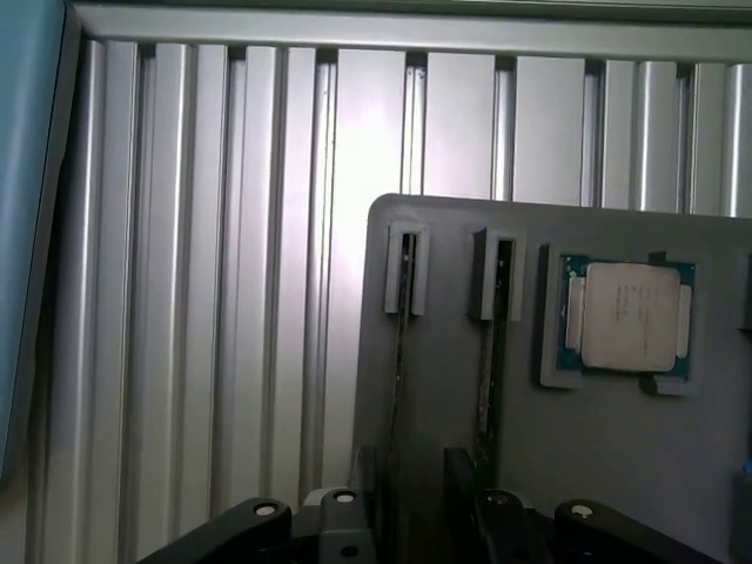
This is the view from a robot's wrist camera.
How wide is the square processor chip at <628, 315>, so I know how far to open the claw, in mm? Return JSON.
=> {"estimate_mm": 38}
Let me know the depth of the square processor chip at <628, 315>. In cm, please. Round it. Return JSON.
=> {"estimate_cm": 18}
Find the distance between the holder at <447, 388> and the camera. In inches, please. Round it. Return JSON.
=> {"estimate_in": 8}
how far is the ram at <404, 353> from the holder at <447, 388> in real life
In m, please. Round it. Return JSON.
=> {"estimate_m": 0.02}
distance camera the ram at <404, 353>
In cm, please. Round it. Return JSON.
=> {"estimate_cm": 19}
